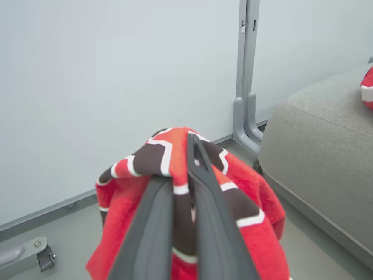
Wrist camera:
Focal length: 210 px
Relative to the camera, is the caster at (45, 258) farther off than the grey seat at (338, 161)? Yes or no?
Yes
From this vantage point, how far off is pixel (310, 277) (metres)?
0.499 metres
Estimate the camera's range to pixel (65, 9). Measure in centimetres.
40.8 centimetres
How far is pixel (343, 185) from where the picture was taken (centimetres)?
43.1 centimetres
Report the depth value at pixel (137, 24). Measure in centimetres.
49.4 centimetres
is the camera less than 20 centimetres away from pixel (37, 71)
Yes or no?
No
